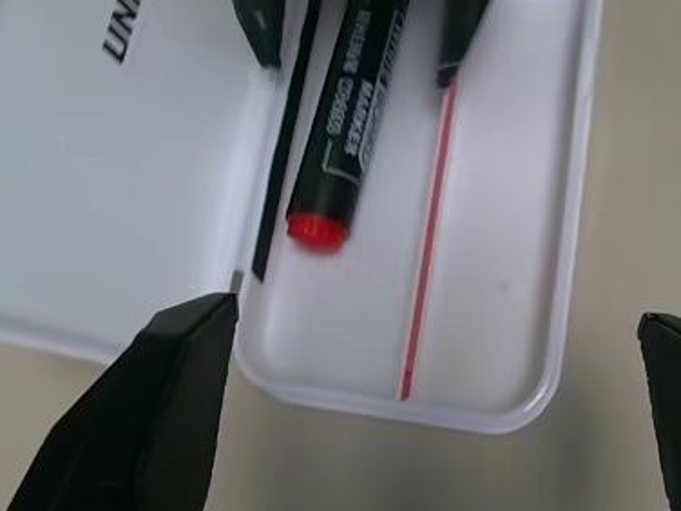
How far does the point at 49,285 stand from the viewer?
6.64 inches

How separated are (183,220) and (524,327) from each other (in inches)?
3.75

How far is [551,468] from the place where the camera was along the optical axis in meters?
0.174

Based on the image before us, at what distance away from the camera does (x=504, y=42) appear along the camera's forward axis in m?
0.213

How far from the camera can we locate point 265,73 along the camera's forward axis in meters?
0.218

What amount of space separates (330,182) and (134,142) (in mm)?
52

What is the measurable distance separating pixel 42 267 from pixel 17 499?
0.100m

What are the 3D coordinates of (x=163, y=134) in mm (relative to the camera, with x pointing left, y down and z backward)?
(46, -31, -194)

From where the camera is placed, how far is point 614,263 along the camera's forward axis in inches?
7.33

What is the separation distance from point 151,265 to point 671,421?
0.131 meters

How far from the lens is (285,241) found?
209 millimetres

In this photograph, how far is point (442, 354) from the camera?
189mm

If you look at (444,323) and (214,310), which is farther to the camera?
(444,323)

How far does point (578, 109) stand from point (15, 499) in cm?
17.2

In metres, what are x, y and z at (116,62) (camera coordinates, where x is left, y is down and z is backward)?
(0.055, -0.048, -0.186)

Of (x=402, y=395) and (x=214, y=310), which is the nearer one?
(x=214, y=310)

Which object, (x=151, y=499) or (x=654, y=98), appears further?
(x=654, y=98)

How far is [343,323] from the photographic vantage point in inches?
7.81

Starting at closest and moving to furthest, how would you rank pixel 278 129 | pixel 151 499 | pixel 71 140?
pixel 151 499
pixel 71 140
pixel 278 129

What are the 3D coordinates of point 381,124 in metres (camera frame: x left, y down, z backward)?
(-0.012, -0.038, -0.213)

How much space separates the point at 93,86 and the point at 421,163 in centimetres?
8.8

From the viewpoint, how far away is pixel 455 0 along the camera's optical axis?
193 mm

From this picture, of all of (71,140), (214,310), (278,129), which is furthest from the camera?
(278,129)
